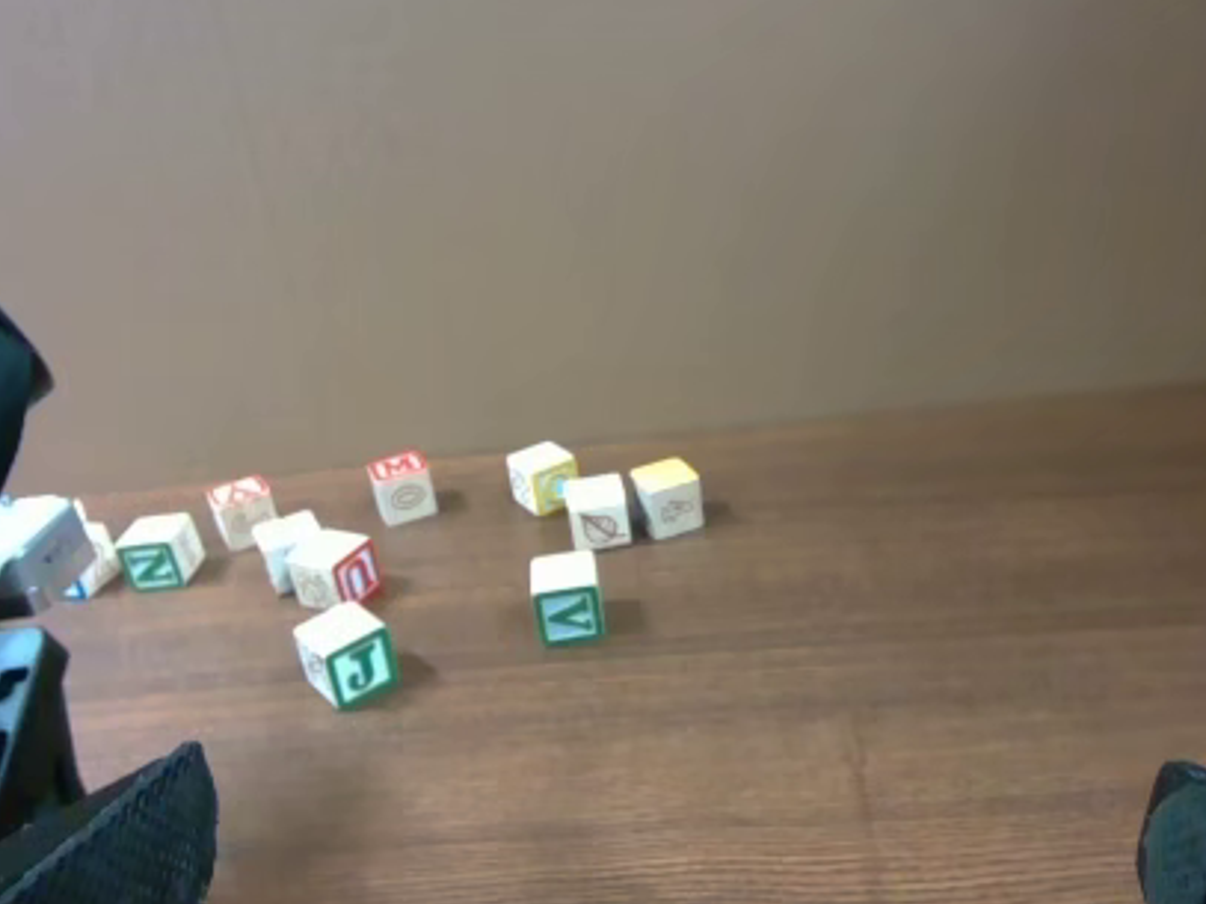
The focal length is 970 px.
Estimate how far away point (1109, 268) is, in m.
0.61
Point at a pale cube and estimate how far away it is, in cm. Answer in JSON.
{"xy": [401, 472], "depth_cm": 56.1}
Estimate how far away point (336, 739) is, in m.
0.40
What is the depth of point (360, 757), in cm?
38.4
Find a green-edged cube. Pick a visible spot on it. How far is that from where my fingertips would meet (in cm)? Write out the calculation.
Where the fingertips would meet: at (676, 807), depth ≈ 9.5 cm
Green-edged cube: at (348, 659), depth ≈ 40.7 cm
Ahead = object depth − fingertip depth = 40.7 − 9.5 = 31.2 cm
Right of the fingertips ≈ -14.0 cm
Down from the fingertips ≈ 5.2 cm
Total distance = √(ahead² + right² + down²) = √(31.2² + (-14.0)² + 5.2²) = 34.6 cm
